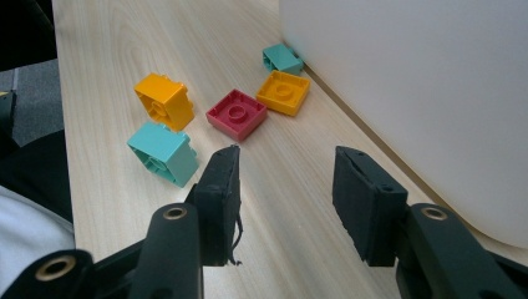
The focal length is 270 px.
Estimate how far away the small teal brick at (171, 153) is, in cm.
16.4
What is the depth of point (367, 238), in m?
0.073
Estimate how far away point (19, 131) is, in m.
1.071
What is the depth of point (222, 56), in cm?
25.2
